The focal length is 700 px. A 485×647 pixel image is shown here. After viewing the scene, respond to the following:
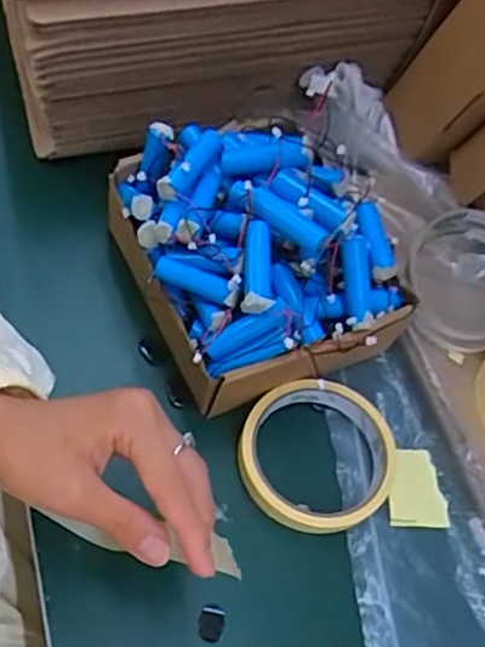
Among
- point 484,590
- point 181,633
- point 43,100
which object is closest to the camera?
point 181,633

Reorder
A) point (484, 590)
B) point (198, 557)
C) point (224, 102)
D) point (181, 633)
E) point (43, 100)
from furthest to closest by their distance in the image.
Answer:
point (224, 102)
point (43, 100)
point (484, 590)
point (181, 633)
point (198, 557)

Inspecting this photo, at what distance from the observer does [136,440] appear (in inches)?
11.48

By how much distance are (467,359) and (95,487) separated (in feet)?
0.906

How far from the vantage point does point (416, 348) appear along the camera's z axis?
1.555 feet

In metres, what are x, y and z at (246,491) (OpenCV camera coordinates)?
(0.002, 0.101, 0.414)

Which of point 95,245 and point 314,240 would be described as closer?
point 314,240

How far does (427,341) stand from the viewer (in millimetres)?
475

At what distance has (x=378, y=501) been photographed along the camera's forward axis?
41.2 centimetres

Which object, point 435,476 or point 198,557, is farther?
point 435,476

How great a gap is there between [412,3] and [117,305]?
10.67 inches

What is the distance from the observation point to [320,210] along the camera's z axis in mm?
411

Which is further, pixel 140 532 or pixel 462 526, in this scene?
pixel 462 526

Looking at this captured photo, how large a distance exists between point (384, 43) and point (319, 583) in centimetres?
35.8

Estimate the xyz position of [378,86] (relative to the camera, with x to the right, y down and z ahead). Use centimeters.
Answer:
(9.5, -16.7, 55.7)

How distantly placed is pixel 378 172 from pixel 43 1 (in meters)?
0.251

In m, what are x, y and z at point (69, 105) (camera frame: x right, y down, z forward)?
(-0.116, -0.142, 0.473)

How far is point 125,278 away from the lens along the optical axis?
478mm

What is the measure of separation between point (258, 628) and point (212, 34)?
365mm

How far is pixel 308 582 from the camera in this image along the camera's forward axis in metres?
0.395

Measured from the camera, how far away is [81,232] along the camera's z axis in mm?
490

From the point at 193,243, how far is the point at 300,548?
7.36 inches

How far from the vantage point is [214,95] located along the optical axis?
1.684 ft
